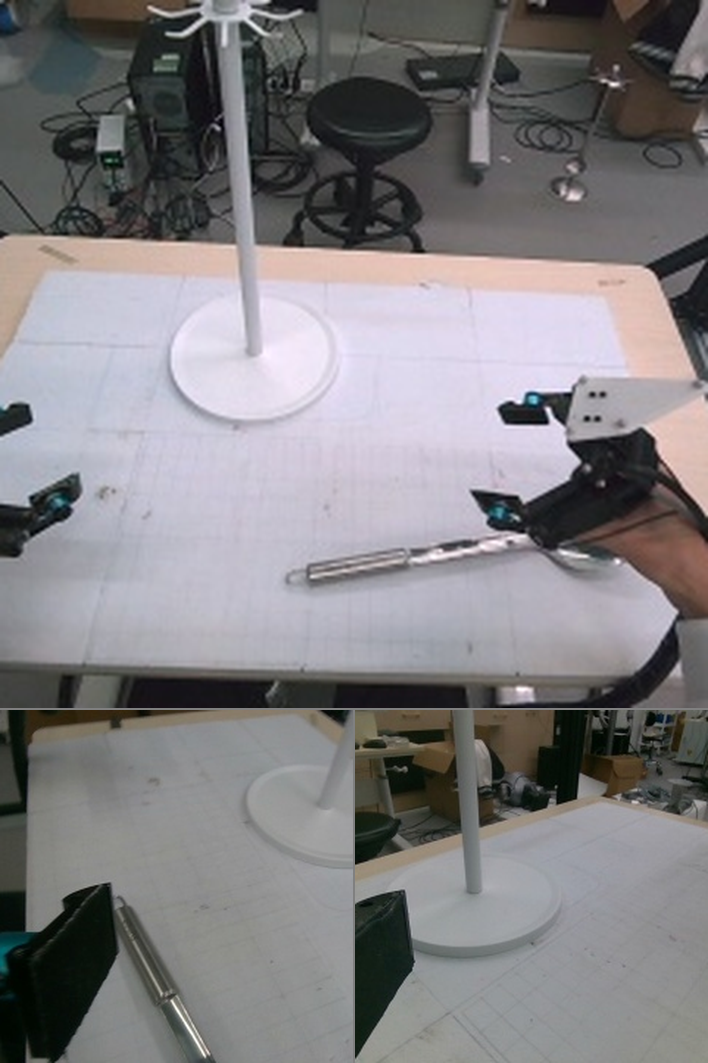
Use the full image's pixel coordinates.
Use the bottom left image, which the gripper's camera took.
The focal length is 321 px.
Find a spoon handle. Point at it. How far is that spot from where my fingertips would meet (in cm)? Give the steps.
Where the fingertips would meet: at (241, 904), depth ~ 11.2 cm
Spoon handle: at (158, 978), depth ~ 25.4 cm
Ahead = object depth - fingertip depth = 25.4 - 11.2 = 14.2 cm
Right of the fingertips ~ -5.5 cm
Down from the fingertips ~ 6.7 cm
Distance = sqrt(ahead**2 + right**2 + down**2) = sqrt(14.2**2 + (-5.5)**2 + 6.7**2) = 16.6 cm
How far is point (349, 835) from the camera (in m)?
0.38
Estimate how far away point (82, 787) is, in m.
0.45
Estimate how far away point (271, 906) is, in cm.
31.7
